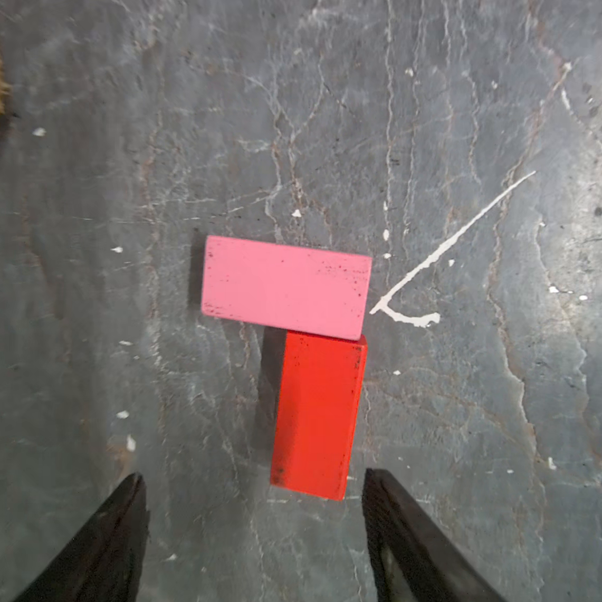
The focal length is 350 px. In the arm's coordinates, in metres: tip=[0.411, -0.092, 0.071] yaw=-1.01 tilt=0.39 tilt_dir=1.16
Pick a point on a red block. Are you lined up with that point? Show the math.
Red block: at (319, 416)
Going straight down, the gripper lands at: (282, 421)
Error right in the image ~ 0.014 m
Error up in the image ~ 0.004 m
Image right, in the arm's axes = (cos(yaw), sin(yaw)) = (cos(-1.01), sin(-1.01)) = (0.532, -0.847)
Image up, in the arm's axes = (-sin(yaw), cos(yaw)) = (0.847, 0.532)
Move = error right * image right + error up * image up = 0.014 * (0.532, -0.847) + 0.004 * (0.847, 0.532) = (0.011, -0.010) m
Goal = tip + move = (0.411, -0.092) + (0.011, -0.010) = (0.422, -0.102) m
Length of the move = sqrt(0.011**2 + (-0.010)**2) = 0.015 m
Lined up (within 0.02 m)? 0.015 < 0.02, so yes
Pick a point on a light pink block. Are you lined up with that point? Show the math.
Light pink block: at (285, 286)
Going straight down, the gripper lands at: (282, 421)
Error right in the image ~ 0.001 m
Error up in the image ~ 0.050 m
Image right, in the arm's axes = (cos(yaw), sin(yaw)) = (cos(-1.01), sin(-1.01)) = (0.532, -0.847)
Image up, in the arm's axes = (-sin(yaw), cos(yaw)) = (0.847, 0.532)
Move = error right * image right + error up * image up = 0.001 * (0.532, -0.847) + 0.050 * (0.847, 0.532) = (0.043, 0.026) m
Goal = tip + move = (0.411, -0.092) + (0.043, 0.026) = (0.454, -0.066) m
Length of the move = sqrt(0.043**2 + 0.026**2) = 0.050 m
Lined up (within 0.02 m)? 0.050 >= 0.02, so no
